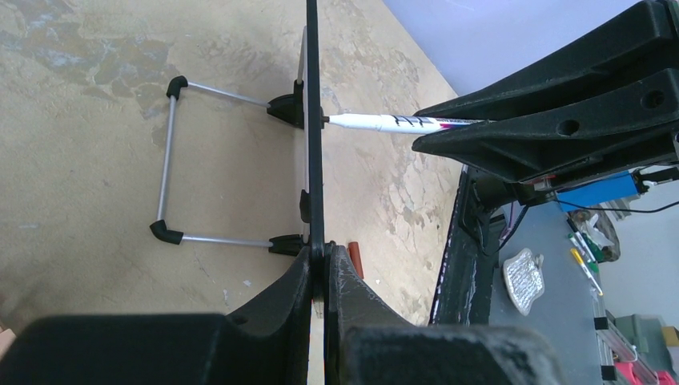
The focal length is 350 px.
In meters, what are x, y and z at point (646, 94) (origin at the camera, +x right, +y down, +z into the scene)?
(0.134, -0.045, 0.151)

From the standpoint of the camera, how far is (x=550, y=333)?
623mm

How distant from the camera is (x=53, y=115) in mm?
252

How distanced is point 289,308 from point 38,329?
54 mm

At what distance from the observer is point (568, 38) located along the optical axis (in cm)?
66.2

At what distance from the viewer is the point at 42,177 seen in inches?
9.26

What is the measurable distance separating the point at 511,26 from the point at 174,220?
0.717 meters

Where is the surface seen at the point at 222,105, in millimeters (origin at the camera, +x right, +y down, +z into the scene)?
(-126, -93, 352)

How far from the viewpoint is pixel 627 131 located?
0.165 meters

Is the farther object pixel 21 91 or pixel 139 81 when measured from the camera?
pixel 139 81

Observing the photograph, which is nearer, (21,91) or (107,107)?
(21,91)

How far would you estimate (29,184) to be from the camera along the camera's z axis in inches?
9.03

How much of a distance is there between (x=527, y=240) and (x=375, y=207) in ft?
1.377

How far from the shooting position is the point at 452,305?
0.477m

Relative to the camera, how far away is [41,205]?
0.230 metres

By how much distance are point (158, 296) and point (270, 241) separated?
0.107 meters

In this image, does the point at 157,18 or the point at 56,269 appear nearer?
the point at 56,269
